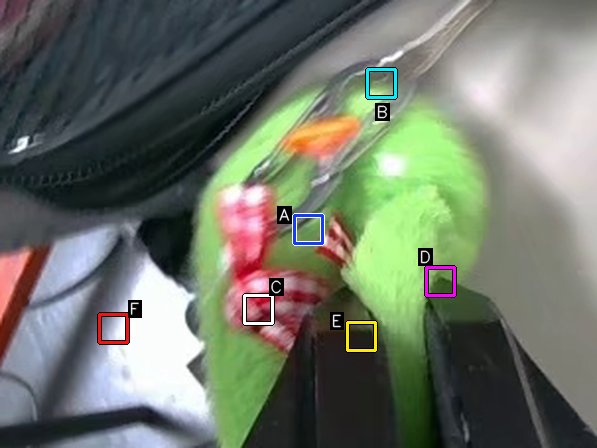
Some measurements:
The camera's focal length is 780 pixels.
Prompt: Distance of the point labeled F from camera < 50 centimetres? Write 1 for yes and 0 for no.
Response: 0

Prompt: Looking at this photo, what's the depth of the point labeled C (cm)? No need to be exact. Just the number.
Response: 10

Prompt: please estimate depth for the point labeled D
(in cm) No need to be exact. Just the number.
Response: 9

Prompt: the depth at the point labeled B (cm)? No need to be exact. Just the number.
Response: 12

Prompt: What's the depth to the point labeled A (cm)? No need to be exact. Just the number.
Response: 10

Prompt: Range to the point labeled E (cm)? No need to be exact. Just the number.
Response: 8

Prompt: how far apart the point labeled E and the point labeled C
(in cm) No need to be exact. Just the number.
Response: 2

